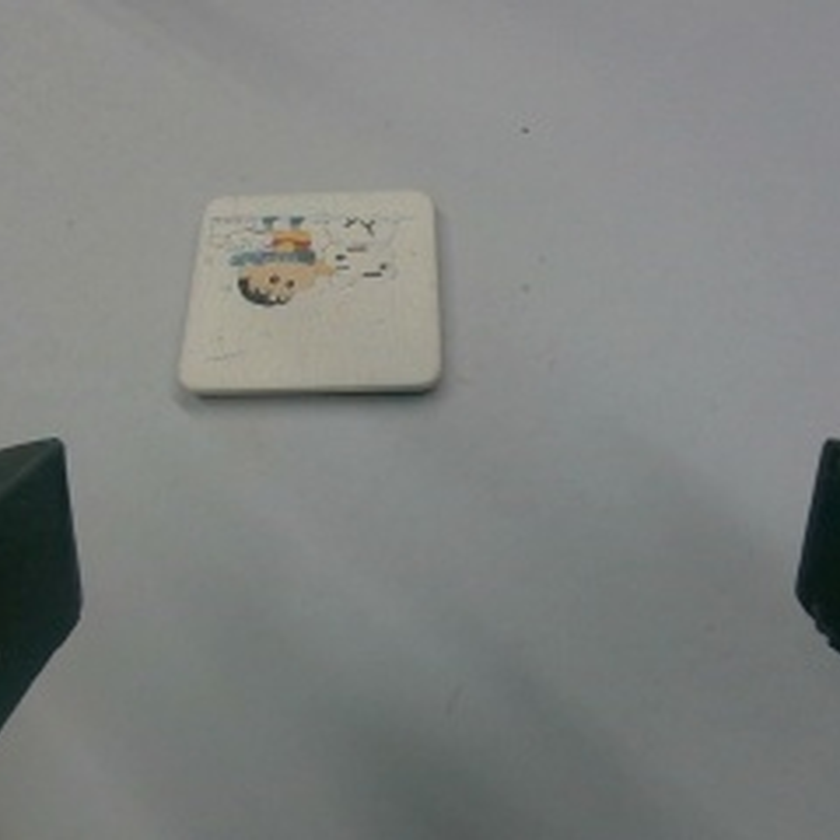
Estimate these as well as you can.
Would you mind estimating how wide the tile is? roughly 58 mm
